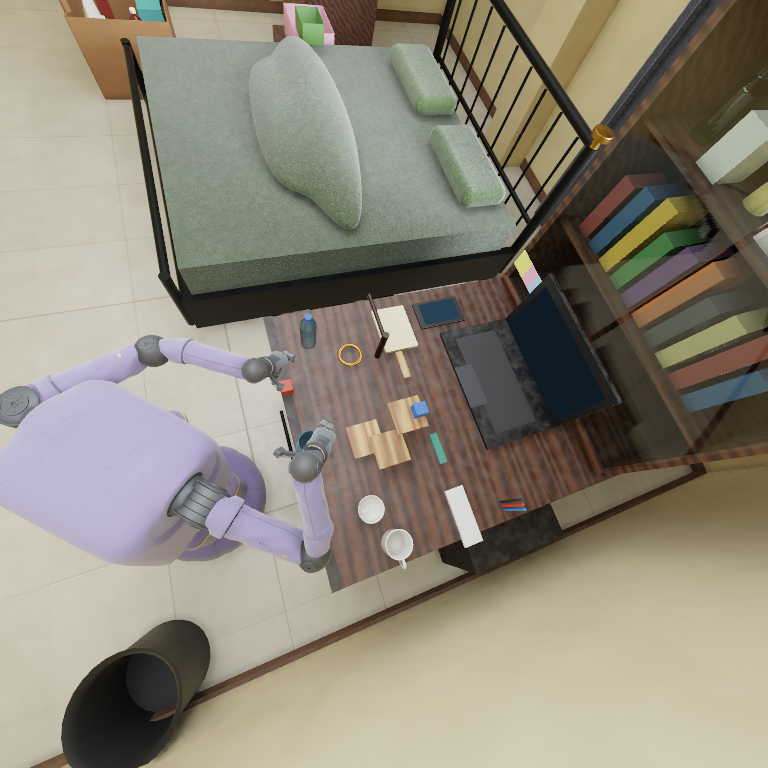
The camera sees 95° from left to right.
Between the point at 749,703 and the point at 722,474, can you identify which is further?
the point at 722,474

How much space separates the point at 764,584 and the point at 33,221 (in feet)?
13.161

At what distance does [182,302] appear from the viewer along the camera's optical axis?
1.919m

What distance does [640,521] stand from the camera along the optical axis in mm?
1980

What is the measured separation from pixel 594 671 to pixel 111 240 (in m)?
3.273

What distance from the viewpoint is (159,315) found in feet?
7.343

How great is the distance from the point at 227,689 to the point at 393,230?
249.3cm

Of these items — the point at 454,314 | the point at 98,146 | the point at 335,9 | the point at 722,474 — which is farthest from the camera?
the point at 335,9

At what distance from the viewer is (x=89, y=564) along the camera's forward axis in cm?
173.0

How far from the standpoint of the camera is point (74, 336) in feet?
6.864

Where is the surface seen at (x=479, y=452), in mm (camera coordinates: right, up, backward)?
(412, -296, -1511)

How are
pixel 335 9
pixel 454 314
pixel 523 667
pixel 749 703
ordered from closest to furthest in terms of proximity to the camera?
pixel 749 703, pixel 523 667, pixel 454 314, pixel 335 9

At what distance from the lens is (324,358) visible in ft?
4.998

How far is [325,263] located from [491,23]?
3.396m

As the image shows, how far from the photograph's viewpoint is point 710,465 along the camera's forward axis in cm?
250.5

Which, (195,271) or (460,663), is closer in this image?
(460,663)

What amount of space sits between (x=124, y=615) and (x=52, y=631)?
0.291 m

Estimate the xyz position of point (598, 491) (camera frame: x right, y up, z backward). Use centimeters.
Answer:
(147.4, -73.9, -240.7)

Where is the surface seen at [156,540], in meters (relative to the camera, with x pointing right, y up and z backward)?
(-0.566, -0.389, -0.871)

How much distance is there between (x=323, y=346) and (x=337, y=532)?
2.498 ft

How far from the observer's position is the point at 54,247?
2.260 meters

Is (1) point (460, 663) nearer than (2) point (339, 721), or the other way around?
(2) point (339, 721)

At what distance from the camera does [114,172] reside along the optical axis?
2.544 metres
